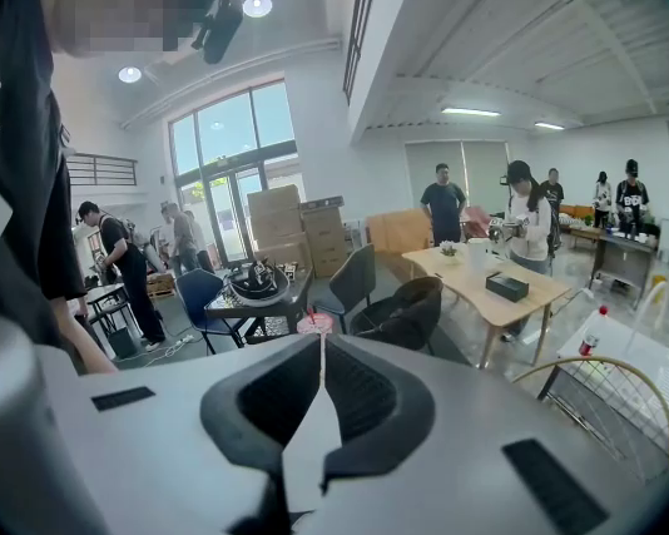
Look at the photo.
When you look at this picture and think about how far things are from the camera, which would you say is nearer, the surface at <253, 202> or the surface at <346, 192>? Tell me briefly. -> The surface at <253, 202>, I think.
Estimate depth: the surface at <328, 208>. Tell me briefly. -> The depth is 2.66 m.
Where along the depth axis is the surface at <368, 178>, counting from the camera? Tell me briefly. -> Roughly 3.73 m from the viewpoint.
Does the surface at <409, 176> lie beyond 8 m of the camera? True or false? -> false
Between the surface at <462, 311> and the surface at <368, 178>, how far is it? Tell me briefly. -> My estimate is 3.09 m.
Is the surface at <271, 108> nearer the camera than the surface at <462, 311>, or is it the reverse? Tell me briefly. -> The closer one is the surface at <462, 311>.
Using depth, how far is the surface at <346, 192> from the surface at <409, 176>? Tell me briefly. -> Approximately 1.48 m.
